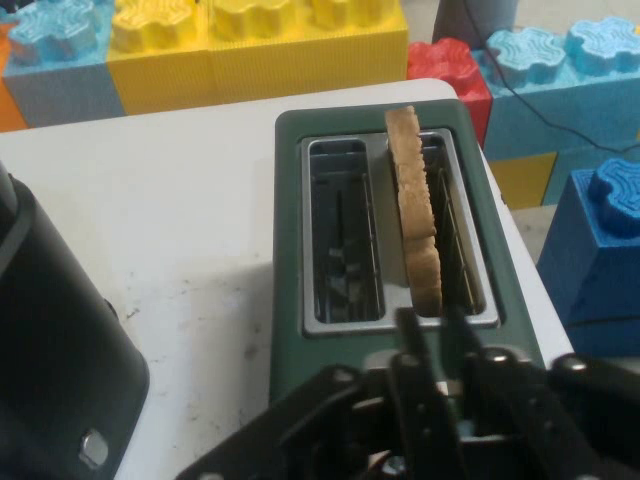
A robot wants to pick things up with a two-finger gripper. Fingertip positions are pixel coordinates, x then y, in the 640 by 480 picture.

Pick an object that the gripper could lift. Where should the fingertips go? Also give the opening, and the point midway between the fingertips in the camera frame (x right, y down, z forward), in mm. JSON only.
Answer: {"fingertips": [[369, 199], [439, 192]], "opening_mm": 36, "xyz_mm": [43, -22, 310]}

